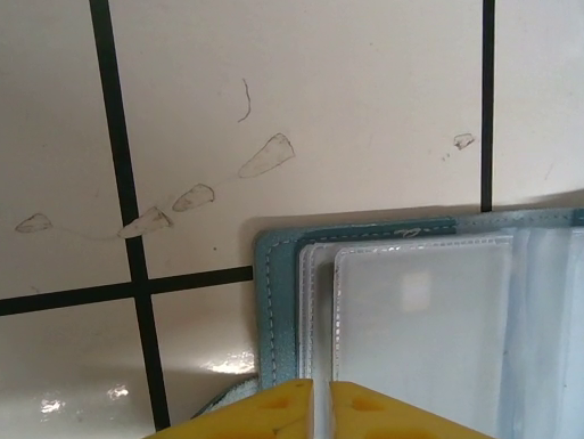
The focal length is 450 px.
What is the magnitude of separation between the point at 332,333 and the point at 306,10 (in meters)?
0.084

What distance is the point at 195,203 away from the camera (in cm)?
11.3

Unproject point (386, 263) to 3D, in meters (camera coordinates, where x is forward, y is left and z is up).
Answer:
(0.122, -0.026, -0.012)

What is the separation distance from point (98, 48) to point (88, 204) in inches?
1.38

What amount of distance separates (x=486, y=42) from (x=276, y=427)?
11.5cm

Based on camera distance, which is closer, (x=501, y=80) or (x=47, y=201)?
(x=47, y=201)

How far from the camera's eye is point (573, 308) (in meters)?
0.136

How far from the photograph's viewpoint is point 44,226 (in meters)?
0.106

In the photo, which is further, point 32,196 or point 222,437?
point 32,196

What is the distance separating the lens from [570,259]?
0.431 feet

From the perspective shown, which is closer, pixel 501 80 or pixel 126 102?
pixel 126 102

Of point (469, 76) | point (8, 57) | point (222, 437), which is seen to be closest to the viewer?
point (222, 437)

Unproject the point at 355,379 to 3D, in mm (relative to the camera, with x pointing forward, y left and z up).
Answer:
(127, -18, -46)

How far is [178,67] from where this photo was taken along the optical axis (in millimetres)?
108

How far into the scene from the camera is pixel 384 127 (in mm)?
122

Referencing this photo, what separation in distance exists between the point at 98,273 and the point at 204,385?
0.041 meters

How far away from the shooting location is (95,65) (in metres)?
0.104

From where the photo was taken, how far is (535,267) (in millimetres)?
131

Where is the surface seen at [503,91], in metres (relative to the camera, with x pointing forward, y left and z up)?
(0.129, -0.062, 0.037)

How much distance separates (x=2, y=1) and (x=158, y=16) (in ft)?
0.101

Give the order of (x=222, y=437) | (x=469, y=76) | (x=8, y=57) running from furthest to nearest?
(x=469, y=76), (x=8, y=57), (x=222, y=437)

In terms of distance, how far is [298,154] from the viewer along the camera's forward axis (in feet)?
0.386

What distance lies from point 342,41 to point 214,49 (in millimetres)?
32
